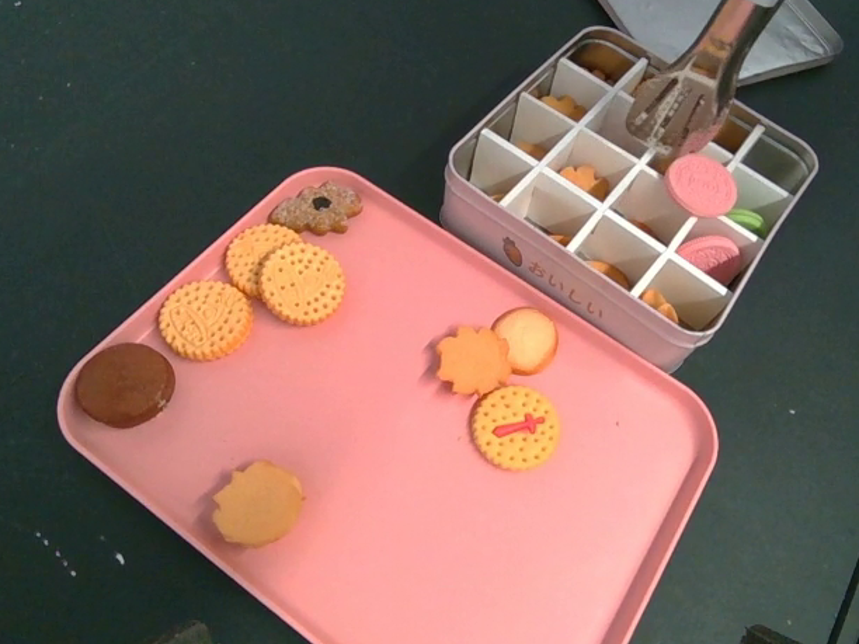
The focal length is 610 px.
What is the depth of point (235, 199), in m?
0.386
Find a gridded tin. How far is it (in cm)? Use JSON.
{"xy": [563, 284], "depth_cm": 35.4}
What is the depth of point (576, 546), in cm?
31.4
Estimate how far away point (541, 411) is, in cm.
33.8
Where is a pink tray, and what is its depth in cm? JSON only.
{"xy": [438, 542], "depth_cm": 30.7}
